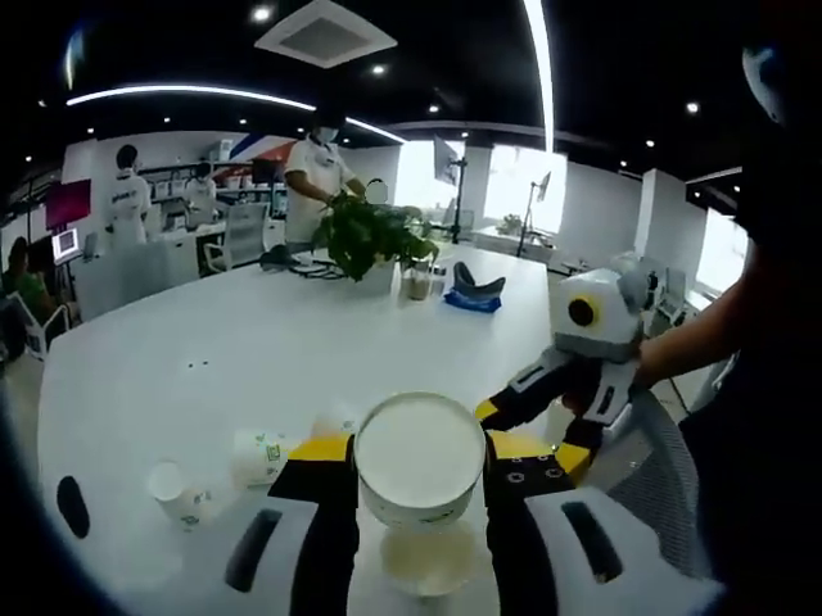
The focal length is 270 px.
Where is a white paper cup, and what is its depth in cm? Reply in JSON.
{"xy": [420, 443], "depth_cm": 9.3}
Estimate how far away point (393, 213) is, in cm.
78.8
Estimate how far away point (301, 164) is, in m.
1.357
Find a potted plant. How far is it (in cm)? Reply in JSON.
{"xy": [364, 234], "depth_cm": 71.9}
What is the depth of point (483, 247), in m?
3.571
